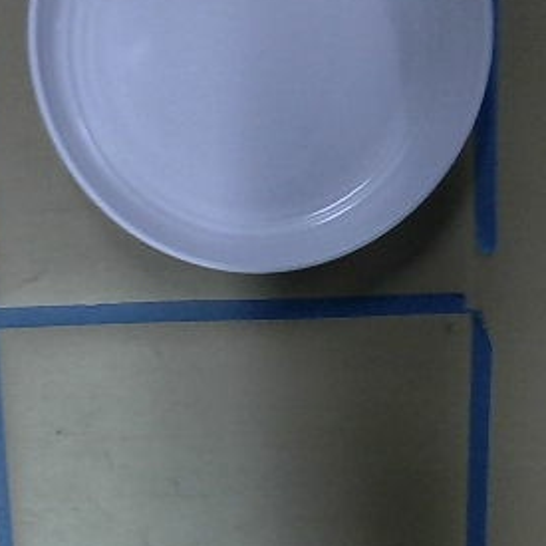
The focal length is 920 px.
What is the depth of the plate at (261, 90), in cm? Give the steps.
Real size ≈ 19.3 cm
Edges: (38, 97), (481, 97)
Apparent size = 481 - 38 = 443 px
Depth = focal length × real size / apparent size = 920 × 19.3 / 443 = 40.1 cm
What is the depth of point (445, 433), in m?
0.454
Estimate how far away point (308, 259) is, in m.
0.414
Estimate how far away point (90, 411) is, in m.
0.452
